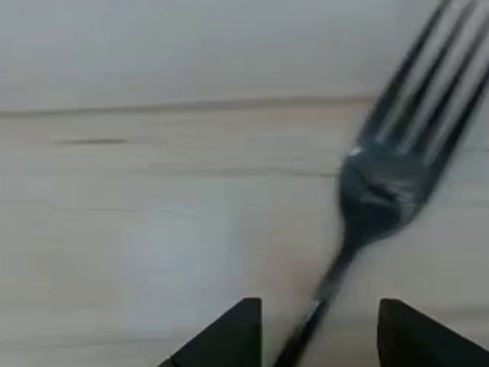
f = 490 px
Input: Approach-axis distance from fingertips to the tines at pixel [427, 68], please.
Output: Looks like 1.5in.
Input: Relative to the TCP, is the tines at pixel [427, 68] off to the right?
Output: yes
